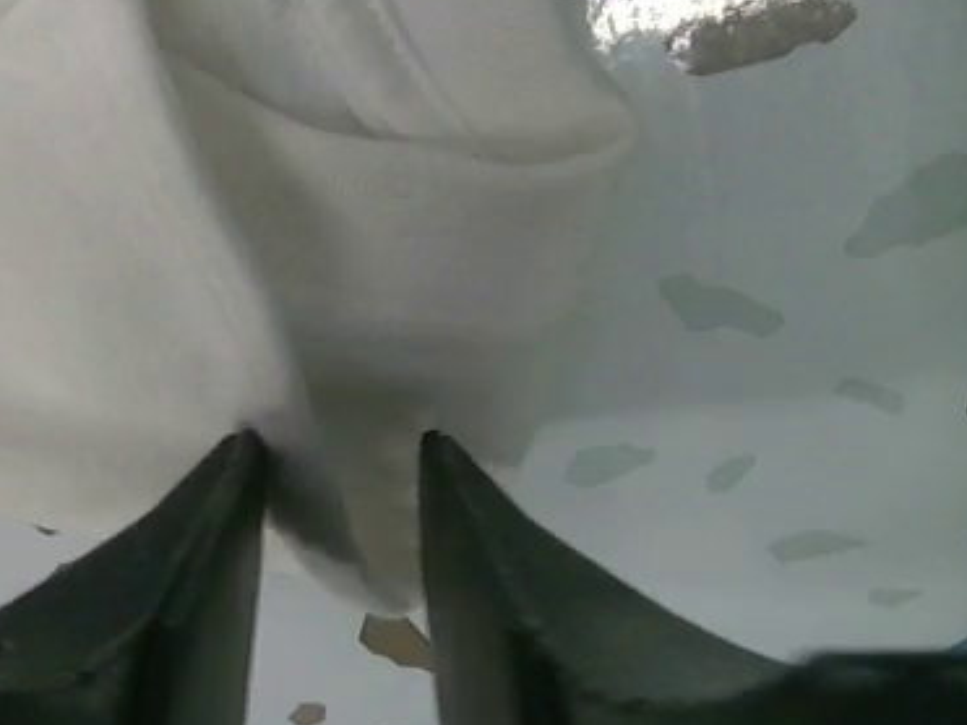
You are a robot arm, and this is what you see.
gripper lateral delta to the cloth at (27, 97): Left 4.0 centimeters
the cloth forward distance from tips along the gripper's axis: 2.6 centimeters
